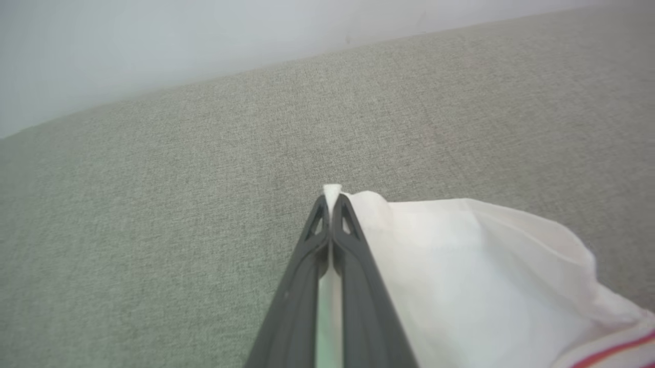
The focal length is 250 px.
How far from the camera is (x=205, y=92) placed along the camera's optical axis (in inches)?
7.31

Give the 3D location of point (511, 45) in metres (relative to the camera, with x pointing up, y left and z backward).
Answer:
(0.112, -0.148, -0.198)

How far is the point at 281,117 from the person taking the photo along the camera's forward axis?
165 millimetres

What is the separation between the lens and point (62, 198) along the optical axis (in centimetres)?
14.3

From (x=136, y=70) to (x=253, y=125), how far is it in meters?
0.294

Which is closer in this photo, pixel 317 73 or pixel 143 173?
pixel 143 173

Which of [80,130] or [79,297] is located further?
[80,130]

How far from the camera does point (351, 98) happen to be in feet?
0.562

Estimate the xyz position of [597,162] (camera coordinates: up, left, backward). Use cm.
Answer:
(1.3, -15.8, -13.7)

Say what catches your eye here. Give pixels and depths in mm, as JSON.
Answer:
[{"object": "sleeve", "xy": [461, 266], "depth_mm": 123}]

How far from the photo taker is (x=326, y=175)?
0.140m

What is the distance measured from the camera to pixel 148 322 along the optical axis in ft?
0.352

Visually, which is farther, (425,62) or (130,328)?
(425,62)

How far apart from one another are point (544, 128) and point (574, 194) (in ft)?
0.151

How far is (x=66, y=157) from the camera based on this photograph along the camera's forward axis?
0.160 metres

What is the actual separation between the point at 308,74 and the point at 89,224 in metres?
0.168

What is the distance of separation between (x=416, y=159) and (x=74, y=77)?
44.4cm

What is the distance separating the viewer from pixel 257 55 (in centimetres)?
35.7
